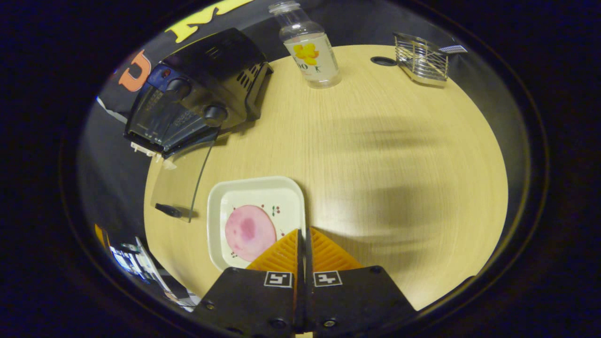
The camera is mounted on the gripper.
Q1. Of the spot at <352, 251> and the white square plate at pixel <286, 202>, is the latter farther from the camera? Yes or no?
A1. Yes.

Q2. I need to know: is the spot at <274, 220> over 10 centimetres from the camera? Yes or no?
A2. Yes.

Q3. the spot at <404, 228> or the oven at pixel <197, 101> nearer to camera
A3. spot at <404, 228>

